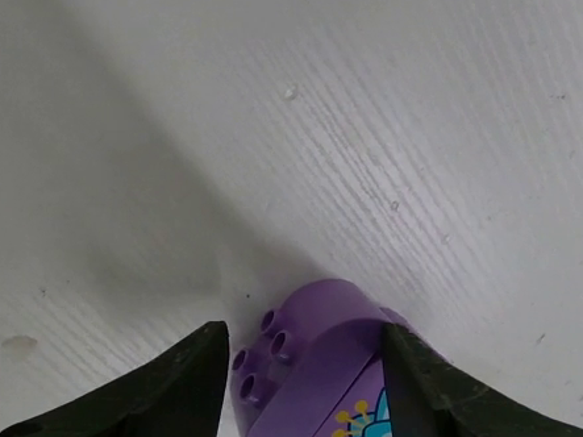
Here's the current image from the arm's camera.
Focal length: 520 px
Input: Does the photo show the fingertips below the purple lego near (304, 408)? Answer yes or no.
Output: no
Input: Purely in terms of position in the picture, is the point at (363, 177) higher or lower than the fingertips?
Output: higher
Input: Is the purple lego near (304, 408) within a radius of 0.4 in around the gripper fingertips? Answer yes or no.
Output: no
